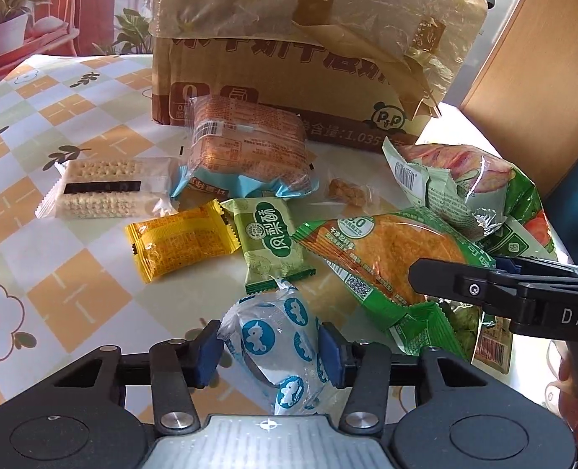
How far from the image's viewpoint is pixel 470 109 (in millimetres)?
596

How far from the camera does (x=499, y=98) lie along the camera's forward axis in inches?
21.06

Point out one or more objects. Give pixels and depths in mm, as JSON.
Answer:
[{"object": "light green packet", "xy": [271, 238], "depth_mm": 206}, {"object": "flowered tablecloth", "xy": [45, 264], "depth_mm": 163}, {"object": "big taped cardboard box", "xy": [295, 63], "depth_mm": 242}, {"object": "wrapped cake", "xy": [245, 151], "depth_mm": 211}, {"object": "cracker pack", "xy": [107, 188], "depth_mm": 190}, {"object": "green corn chips bag", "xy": [384, 255], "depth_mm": 161}]

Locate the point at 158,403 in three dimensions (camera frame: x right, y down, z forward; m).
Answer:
(-0.030, 0.039, 0.061)

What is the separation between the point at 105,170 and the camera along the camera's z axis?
7.90 inches

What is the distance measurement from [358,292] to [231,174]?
11.7cm

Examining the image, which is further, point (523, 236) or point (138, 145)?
point (138, 145)

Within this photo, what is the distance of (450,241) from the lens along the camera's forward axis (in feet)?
0.53

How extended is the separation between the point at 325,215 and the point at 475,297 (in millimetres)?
153

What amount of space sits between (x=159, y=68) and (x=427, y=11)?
23.7cm

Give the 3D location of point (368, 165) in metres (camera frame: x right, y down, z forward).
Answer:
(0.084, -0.074, 0.321)

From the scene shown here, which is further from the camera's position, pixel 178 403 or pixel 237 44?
pixel 237 44

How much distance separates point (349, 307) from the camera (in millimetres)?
209

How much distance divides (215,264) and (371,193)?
0.16 metres

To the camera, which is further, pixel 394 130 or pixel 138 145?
pixel 394 130

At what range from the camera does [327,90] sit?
0.27 meters

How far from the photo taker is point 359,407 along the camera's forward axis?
63 mm

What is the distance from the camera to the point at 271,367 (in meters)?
0.11
